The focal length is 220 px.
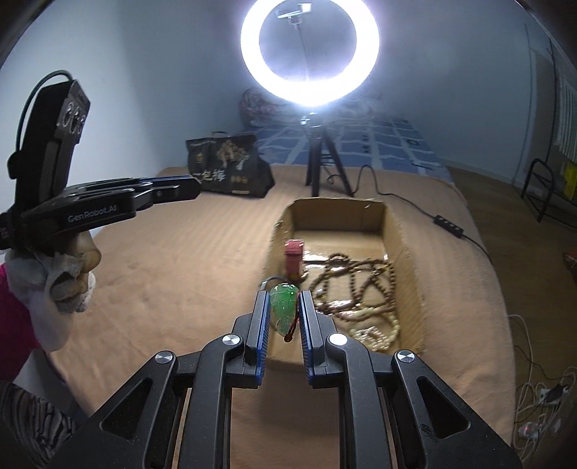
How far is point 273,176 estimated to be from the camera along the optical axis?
590 mm

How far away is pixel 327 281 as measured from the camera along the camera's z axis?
30.1 centimetres

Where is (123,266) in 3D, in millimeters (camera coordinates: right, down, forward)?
(-347, 57, 385)

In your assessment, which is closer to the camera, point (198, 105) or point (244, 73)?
point (198, 105)

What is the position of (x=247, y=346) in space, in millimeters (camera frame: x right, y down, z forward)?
(-13, 39, 73)

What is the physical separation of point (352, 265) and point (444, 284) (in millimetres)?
155

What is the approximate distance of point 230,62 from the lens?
90.9cm

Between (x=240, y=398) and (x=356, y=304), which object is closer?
(x=240, y=398)

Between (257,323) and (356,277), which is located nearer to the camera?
(257,323)

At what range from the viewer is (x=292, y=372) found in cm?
21.7

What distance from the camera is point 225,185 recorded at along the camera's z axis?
53.4cm

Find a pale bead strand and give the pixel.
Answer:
[379, 333]

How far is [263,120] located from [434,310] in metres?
1.211

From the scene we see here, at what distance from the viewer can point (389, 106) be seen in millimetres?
1234

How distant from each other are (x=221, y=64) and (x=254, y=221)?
1.000 metres

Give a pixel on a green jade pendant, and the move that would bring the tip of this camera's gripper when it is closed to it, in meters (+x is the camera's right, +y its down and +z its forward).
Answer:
(284, 306), offset (-0.001, -0.002, -0.019)

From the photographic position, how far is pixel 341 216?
1.214 ft

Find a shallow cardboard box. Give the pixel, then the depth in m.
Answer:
[394,235], 0.298 m

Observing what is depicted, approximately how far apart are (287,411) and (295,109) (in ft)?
4.039

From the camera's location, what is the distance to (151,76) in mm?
534
